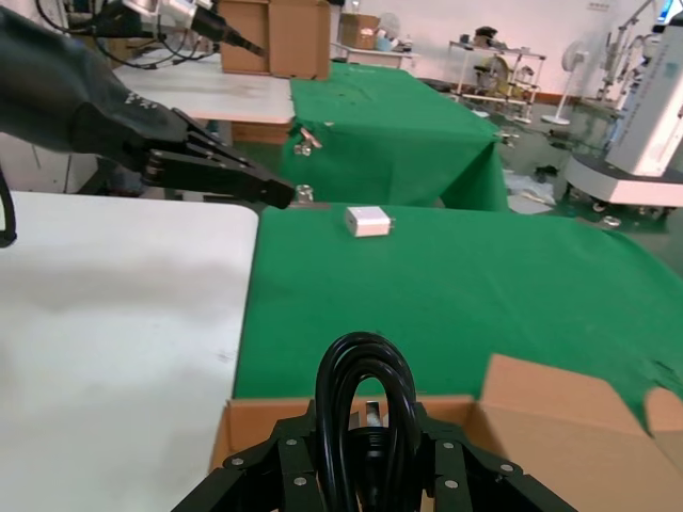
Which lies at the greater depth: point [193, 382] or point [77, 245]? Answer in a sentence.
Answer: From the camera's viewpoint, the farther of point [193, 382] and point [77, 245] is point [77, 245].
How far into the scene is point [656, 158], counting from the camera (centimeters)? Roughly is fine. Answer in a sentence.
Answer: The z-distance from the camera to point [656, 158] is 257 centimeters.
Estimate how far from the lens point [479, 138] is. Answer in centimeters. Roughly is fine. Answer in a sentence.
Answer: From the viewpoint of this photo, point [479, 138] is 114 centimeters away.
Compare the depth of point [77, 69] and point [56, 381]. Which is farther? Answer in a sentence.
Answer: Of point [77, 69] and point [56, 381], the one with the larger depth is point [56, 381].
